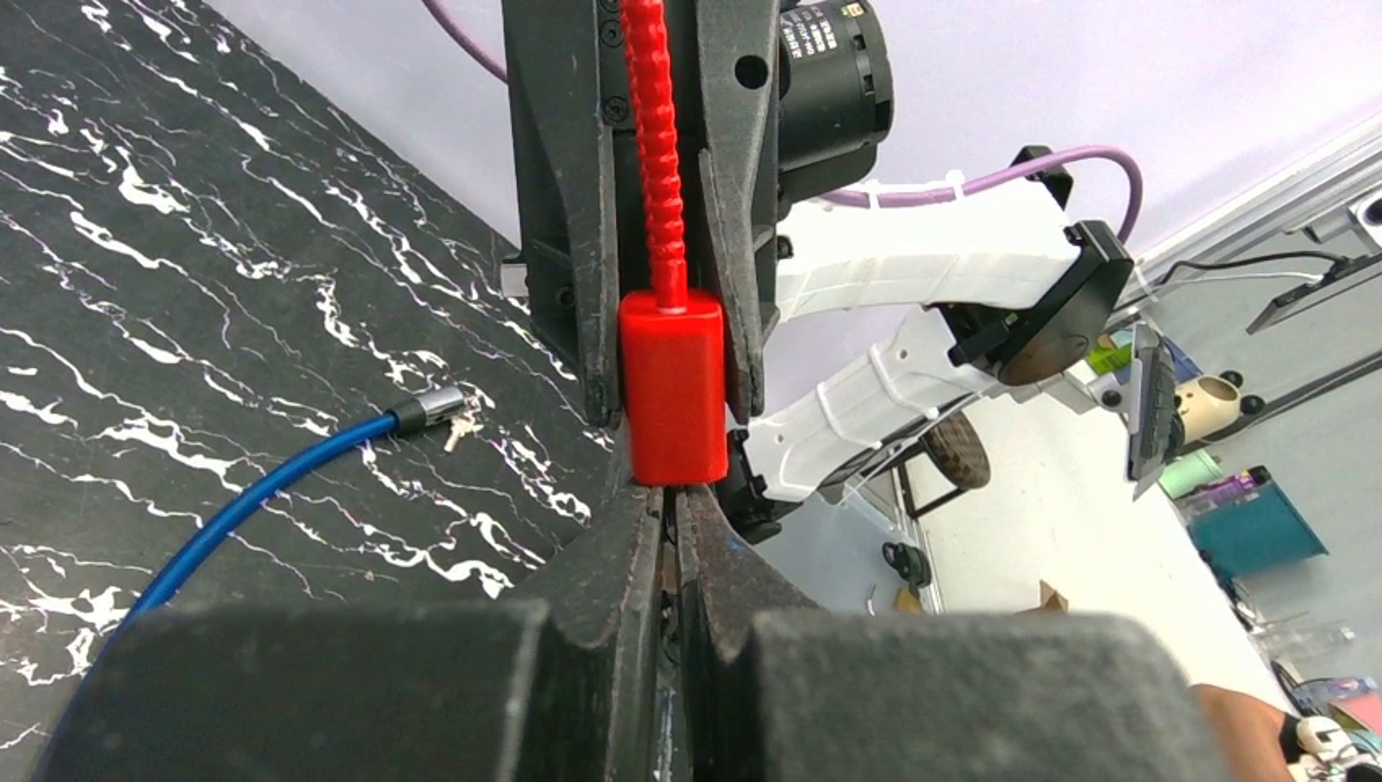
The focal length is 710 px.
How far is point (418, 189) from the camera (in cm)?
69.2
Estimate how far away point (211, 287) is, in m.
0.48
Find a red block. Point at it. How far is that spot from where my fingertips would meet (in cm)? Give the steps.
Where the fingertips would meet: at (666, 481), depth ≈ 14.9 cm
Red block: at (673, 342), depth ≈ 11.7 cm
Ahead = object depth - fingertip depth = 11.7 - 14.9 = -3.2 cm
Right of the fingertips ≈ 0.2 cm
Down from the fingertips ≈ -2.7 cm
Distance = √(ahead² + right² + down²) = √((-3.2)² + 0.2² + (-2.7)²) = 4.2 cm
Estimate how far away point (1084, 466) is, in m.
2.51
